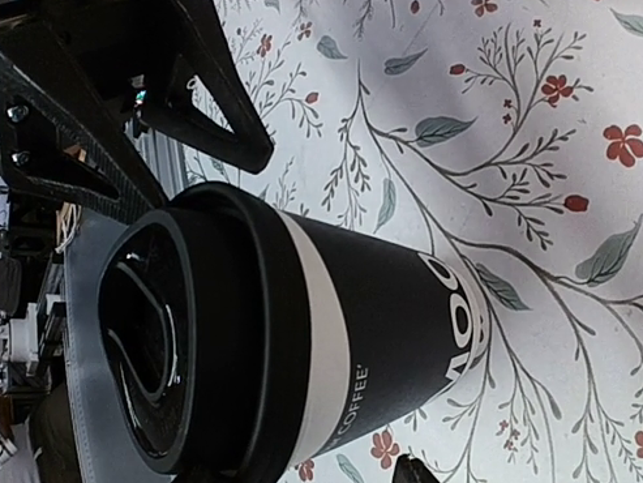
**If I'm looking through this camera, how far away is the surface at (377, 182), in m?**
0.218 meters.

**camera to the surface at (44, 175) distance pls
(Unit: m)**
0.138 meters.

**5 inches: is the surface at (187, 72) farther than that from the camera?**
Yes.

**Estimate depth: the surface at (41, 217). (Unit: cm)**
318.7 centimeters.

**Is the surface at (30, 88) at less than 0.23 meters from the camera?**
Yes.

